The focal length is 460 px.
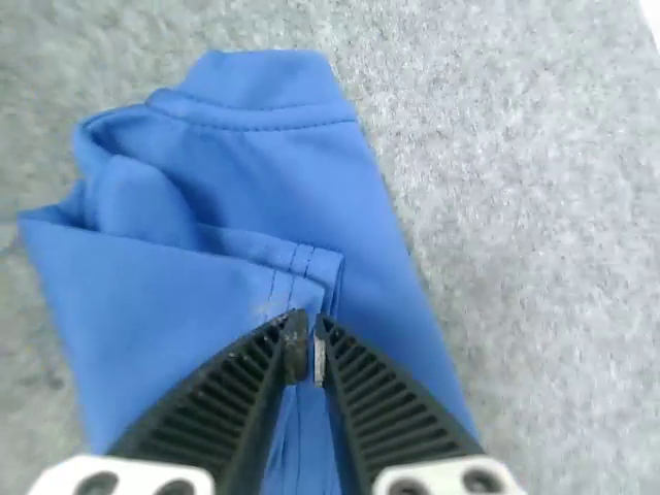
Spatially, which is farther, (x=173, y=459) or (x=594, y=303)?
(x=594, y=303)

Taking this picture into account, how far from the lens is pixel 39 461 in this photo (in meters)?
0.15

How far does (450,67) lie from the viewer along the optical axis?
197 millimetres

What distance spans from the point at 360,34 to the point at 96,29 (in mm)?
95

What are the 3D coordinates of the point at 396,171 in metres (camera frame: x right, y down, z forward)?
(0.023, -0.031, 0.190)

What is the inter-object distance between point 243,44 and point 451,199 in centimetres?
10.2

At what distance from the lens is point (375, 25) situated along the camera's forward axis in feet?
0.61

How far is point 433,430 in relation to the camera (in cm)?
8.7

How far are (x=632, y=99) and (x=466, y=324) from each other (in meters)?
0.14

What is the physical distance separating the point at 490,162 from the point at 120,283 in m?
0.15

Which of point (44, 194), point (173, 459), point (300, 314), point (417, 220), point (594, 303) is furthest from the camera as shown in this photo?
point (594, 303)

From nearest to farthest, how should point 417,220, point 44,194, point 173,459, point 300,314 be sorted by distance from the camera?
point 173,459
point 300,314
point 44,194
point 417,220

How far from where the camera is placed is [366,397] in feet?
0.32

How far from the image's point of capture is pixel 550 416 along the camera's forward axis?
0.21 meters

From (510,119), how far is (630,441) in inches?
6.59

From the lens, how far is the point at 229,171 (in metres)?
0.15

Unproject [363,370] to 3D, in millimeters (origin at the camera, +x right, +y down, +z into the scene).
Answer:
(5, 28, 107)

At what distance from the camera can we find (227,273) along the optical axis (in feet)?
0.48

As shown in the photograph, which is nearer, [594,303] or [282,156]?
[282,156]

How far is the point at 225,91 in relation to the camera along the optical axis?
0.510 feet

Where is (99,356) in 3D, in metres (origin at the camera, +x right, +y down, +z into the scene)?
(-0.072, 0.032, 0.139)

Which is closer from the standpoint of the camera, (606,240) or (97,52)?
(97,52)

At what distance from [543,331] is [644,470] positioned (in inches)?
3.77
